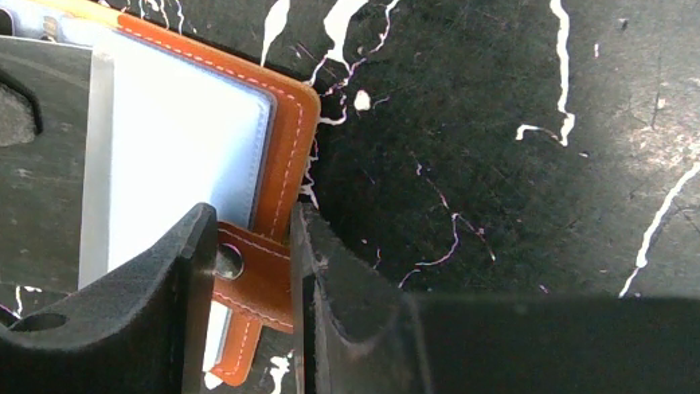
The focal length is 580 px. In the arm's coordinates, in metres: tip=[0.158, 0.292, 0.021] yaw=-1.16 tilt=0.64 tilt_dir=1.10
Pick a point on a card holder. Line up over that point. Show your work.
Card holder: pixel (253, 295)
Spot straight below the gripper: (254, 211)
Error right in the image ≈ 0.003 m
Error up in the image ≈ -0.021 m
Image right, in the arm's axes = (cos(yaw), sin(yaw)) = (cos(-1.16), sin(-1.16)) = (0.399, -0.917)
Image up, in the arm's axes = (-sin(yaw), cos(yaw)) = (0.917, 0.399)
Move = error right × image right + error up × image up = 0.003 × (0.399, -0.917) + (-0.021) × (0.917, 0.399) = (-0.018, -0.011) m
Target = tip + move = (0.158, 0.292) + (-0.018, -0.011) = (0.140, 0.281) m
Distance to move = √((-0.018)² + (-0.011)²) = 0.021 m
Lined up before moving (within 0.02 m)? 0.021 ≥ 0.02, so no
